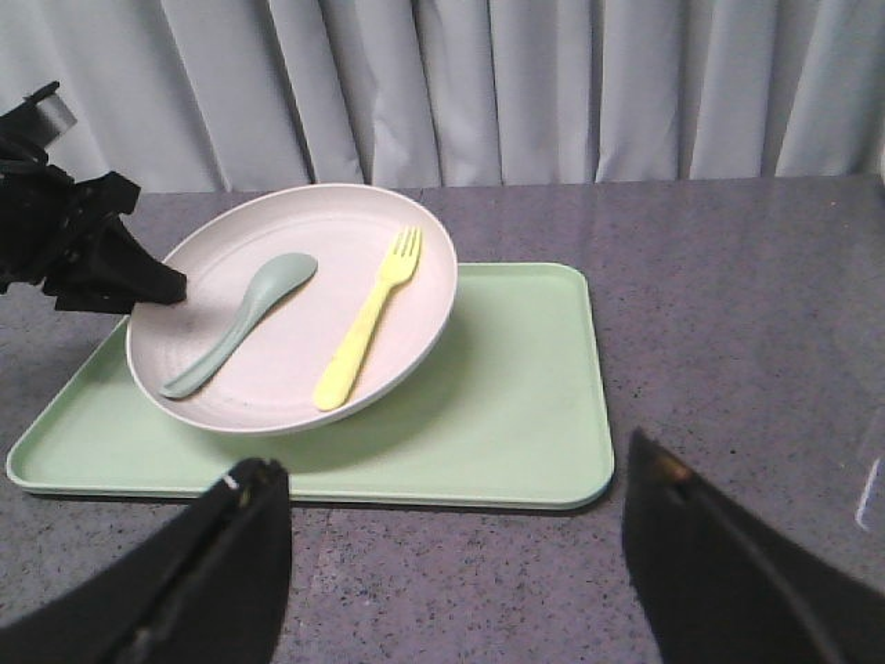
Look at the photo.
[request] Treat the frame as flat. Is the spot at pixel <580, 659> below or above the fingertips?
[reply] Below.
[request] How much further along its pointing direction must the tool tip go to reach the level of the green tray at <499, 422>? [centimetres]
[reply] About 29.1 cm.
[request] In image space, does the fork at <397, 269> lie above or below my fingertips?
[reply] Above.
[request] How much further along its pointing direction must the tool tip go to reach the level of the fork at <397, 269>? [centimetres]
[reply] About 37.8 cm.
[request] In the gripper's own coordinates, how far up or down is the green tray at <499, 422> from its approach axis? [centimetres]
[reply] Down 14.8 cm.
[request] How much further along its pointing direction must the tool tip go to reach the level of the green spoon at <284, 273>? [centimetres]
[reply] About 40.6 cm.
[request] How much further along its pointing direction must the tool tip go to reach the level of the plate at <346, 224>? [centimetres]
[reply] About 43.4 cm.
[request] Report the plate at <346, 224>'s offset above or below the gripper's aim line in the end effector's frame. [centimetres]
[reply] Down 5.1 cm.
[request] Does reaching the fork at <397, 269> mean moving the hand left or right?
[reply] Left.
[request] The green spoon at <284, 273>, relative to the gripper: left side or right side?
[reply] Left.
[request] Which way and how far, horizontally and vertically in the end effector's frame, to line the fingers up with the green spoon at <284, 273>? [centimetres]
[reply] Left 12.5 cm and down 8.3 cm.
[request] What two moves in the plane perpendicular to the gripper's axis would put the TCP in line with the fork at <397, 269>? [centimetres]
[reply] Left 3.5 cm and down 7.1 cm.
